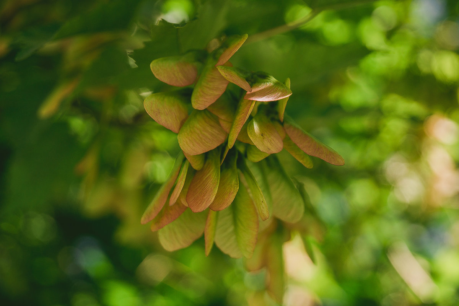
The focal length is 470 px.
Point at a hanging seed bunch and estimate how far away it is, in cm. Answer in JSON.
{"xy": [225, 152], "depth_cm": 20.4}
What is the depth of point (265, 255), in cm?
27.4
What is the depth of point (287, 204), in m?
0.235
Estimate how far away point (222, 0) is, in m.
0.246
